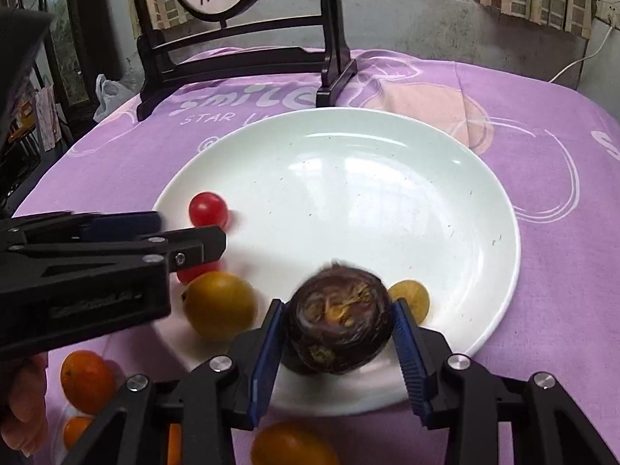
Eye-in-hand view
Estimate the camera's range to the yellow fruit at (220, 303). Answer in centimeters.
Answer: 13.2 cm
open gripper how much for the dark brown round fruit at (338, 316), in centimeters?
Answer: 4.1 cm
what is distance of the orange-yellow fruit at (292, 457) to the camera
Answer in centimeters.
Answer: 9.4 cm
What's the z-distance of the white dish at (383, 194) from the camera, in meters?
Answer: 0.229 m
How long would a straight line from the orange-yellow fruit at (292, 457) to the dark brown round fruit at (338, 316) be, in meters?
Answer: 0.065 m
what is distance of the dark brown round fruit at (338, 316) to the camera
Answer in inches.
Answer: 4.0 in
